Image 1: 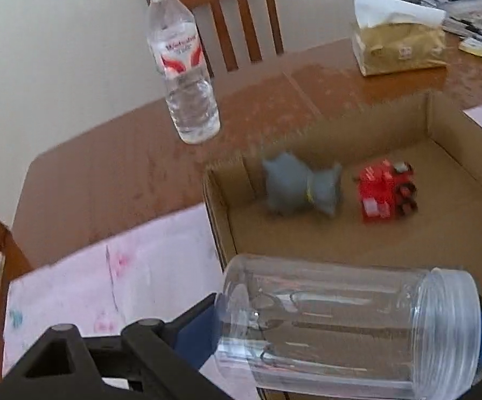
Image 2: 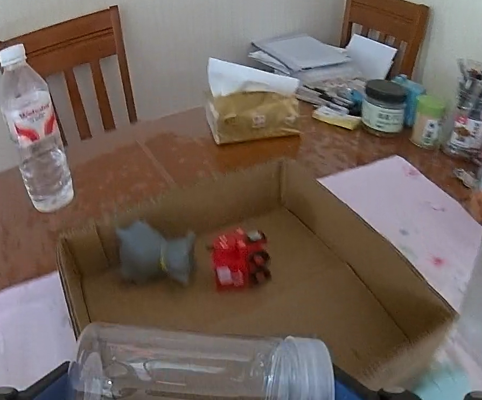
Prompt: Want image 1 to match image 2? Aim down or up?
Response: Up.

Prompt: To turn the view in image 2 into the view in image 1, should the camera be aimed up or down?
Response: Down.

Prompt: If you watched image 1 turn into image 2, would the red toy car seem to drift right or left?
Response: Left.

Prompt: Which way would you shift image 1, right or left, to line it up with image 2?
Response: Left.

